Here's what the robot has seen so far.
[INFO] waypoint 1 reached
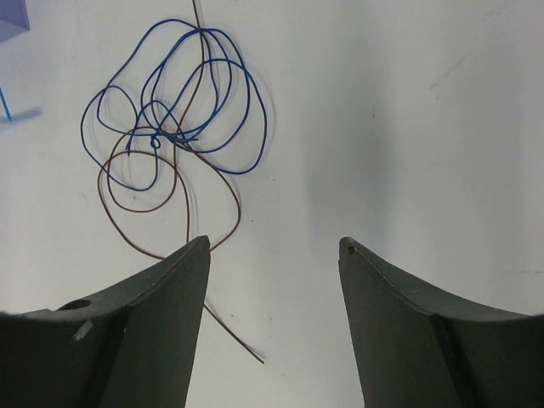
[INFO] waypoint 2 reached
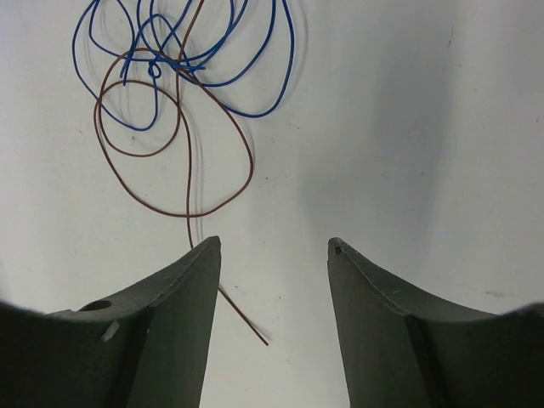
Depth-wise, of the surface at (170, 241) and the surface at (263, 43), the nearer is the surface at (263, 43).
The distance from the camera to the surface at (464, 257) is 16.9 centimeters.
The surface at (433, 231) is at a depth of 17.4 centimeters.
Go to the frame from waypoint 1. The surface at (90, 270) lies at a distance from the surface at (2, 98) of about 22.3 centimeters.
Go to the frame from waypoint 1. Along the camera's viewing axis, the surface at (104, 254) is 33.9 centimeters out.
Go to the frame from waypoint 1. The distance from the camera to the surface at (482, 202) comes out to 20.8 centimeters.
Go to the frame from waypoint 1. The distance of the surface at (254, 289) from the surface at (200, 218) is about 7.7 centimeters.
